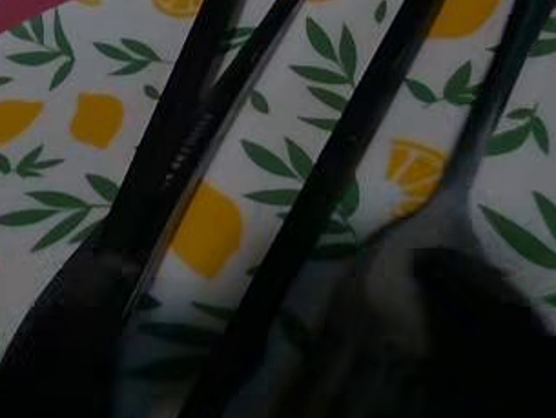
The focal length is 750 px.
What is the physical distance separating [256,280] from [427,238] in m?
0.03

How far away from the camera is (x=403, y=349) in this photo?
9.7 cm

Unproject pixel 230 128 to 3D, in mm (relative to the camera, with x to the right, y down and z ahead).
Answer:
(-11, -18, 159)

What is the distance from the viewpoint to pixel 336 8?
0.569 feet

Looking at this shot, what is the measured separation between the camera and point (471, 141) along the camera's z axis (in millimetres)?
145

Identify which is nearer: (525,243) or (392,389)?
(392,389)

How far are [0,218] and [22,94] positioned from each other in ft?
0.12

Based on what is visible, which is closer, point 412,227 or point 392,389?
point 392,389

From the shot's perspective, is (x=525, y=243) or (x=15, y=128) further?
(x=15, y=128)

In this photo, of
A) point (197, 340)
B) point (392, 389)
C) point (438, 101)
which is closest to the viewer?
point (392, 389)

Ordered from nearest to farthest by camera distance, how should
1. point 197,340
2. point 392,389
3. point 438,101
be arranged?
1. point 392,389
2. point 197,340
3. point 438,101

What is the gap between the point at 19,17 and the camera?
0.621 feet

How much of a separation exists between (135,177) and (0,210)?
36 mm

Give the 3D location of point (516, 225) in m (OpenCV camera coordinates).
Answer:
(0.042, 0.003, 0.134)

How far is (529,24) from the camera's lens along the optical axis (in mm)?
152

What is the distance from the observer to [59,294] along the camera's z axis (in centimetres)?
9.7

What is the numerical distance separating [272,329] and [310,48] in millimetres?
79

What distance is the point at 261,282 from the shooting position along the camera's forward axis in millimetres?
116

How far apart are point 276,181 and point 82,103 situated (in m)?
0.06

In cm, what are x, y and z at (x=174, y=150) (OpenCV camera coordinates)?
(-2.1, -1.2, 14.8)

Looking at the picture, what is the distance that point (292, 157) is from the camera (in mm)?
152

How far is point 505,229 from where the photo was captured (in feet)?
0.44

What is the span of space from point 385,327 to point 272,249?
0.110ft
